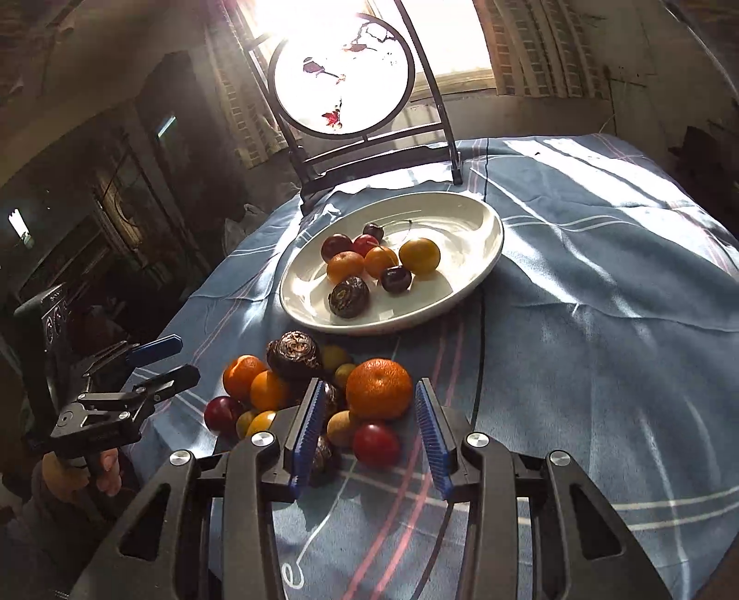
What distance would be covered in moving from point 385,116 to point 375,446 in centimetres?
57.6

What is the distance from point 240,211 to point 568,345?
1.82 metres

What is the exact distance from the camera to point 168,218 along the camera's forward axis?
69.01 inches

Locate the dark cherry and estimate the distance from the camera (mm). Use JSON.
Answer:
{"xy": [396, 278], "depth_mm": 268}

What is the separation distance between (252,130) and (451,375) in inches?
55.32

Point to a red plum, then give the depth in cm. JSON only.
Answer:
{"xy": [377, 446], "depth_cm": 15.6}

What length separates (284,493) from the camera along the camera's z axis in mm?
65

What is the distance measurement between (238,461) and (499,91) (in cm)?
118.1

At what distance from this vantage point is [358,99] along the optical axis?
0.46 meters

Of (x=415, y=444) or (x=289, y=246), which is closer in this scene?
(x=415, y=444)

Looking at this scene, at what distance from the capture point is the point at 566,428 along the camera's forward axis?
0.13 meters

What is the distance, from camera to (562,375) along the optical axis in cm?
16.0

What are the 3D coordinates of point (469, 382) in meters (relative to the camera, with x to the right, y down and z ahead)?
(0.069, 0.048, 0.188)

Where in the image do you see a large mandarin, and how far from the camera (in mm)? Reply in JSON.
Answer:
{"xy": [379, 389], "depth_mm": 175}

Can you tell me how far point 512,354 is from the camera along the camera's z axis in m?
0.19

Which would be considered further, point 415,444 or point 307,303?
point 307,303

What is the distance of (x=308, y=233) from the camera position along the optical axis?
465 mm

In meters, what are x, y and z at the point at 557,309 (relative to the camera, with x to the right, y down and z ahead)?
(0.153, -0.004, 0.198)

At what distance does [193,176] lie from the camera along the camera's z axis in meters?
1.39

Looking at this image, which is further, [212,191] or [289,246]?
[212,191]
